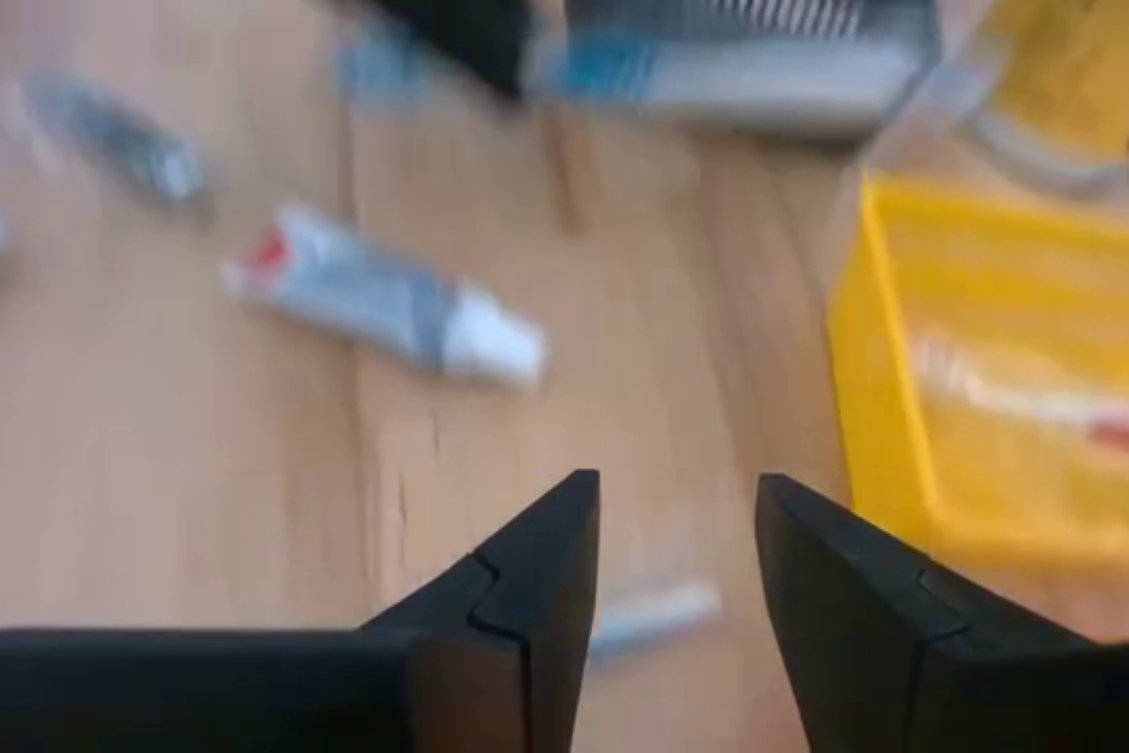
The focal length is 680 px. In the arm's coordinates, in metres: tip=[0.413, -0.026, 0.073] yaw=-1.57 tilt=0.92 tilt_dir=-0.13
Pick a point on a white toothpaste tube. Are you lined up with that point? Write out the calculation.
White toothpaste tube: pixel (385, 298)
Where the gripper would land, going straight down: (617, 607)
Gap right in the image ≈ -0.072 m
Gap up in the image ≈ 0.085 m
Image right, in the arm's axes = (cos(yaw), sin(yaw)) = (cos(-1.57), sin(-1.57)) = (0.001, -1.000)
Image up, in the arm's axes = (-sin(yaw), cos(yaw)) = (1.000, 0.001)
Move = gap right × image right + gap up × image up = -0.072 × (0.001, -1.000) + 0.085 × (1.000, 0.001) = (0.085, 0.072) m
Target = tip + move = (0.413, -0.026) + (0.085, 0.072) = (0.498, 0.046) m
Length of the move = √(0.085² + 0.072²) = 0.111 m
Lined up (within 0.02 m)? 0.111 ≥ 0.02, so no
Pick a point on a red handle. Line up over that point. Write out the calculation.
Red handle: pixel (1104, 425)
Where the gripper would land, going straight down: (617, 607)
Gap right in the image ≈ 0.144 m
Gap up in the image ≈ 0.053 m
Image right, in the arm's axes = (cos(yaw), sin(yaw)) = (cos(-1.57), sin(-1.57)) = (0.001, -1.000)
Image up, in the arm's axes = (-sin(yaw), cos(yaw)) = (1.000, 0.001)
Move = gap right × image right + gap up × image up = 0.144 × (0.001, -1.000) + 0.053 × (1.000, 0.001) = (0.053, -0.144) m
Target = tip + move = (0.413, -0.026) + (0.053, -0.144) = (0.466, -0.170) m
Length of the move = √(0.053² + (-0.144)²) = 0.153 m
Already lined up (within 0.02 m)? 0.153 ≥ 0.02, so no
